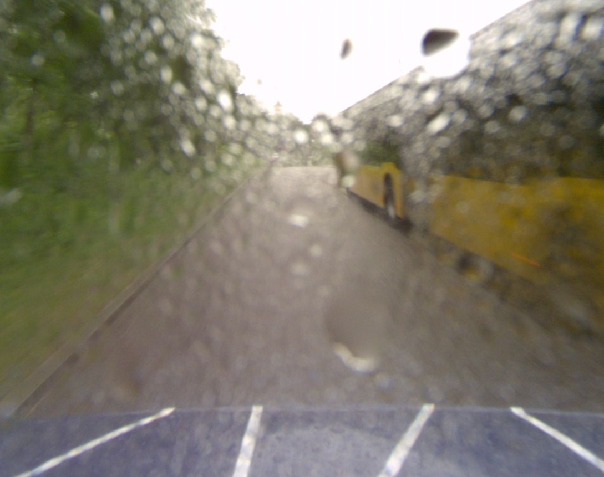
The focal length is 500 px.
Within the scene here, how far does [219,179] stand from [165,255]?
1701 cm

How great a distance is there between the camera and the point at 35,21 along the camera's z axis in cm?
496

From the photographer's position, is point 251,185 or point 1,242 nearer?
point 1,242

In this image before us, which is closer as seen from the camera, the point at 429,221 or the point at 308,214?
the point at 429,221

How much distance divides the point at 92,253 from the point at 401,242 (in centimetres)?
509

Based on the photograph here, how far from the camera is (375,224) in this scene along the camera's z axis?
11.0 m

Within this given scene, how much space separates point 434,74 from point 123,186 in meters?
9.64

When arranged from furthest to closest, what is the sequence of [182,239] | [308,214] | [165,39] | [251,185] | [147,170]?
[251,185] > [147,170] > [308,214] > [165,39] > [182,239]

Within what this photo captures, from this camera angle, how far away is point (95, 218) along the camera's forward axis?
10.0 m

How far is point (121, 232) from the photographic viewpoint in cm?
939

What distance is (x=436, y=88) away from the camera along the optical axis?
667 cm

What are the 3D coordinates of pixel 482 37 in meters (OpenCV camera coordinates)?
(1.87, -2.10, 5.18)

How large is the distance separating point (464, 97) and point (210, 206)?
847 cm

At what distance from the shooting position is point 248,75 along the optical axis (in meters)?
31.8

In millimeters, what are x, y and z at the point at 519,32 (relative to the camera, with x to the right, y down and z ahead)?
(1915, -1838, 4418)

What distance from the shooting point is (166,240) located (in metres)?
8.63

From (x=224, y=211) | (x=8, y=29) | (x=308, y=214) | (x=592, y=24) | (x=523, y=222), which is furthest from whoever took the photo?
(x=224, y=211)

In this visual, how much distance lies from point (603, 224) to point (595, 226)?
0.33 ft

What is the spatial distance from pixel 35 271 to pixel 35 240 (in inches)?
26.7

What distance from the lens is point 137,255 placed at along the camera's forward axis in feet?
24.3

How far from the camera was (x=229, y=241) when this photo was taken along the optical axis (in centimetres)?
948

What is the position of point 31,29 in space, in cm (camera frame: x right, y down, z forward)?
(-301, -230, 506)

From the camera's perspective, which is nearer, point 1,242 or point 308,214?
point 1,242
